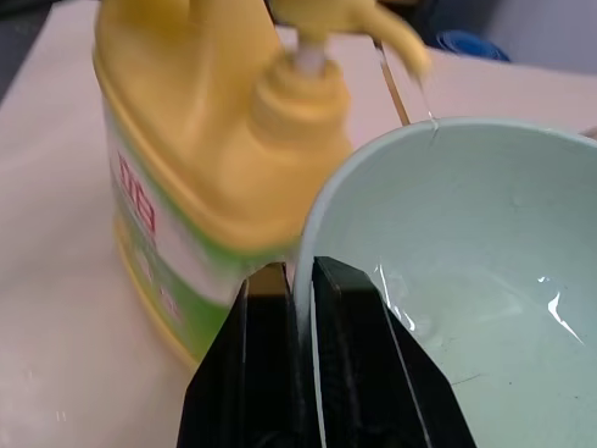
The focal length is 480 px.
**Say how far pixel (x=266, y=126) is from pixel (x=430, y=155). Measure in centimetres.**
5.4

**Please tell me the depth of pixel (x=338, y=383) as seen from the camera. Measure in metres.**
0.066

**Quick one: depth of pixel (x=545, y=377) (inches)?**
5.5

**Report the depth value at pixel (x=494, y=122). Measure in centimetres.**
12.9

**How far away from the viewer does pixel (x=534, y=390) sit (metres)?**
0.138

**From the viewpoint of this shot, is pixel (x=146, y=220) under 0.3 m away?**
yep

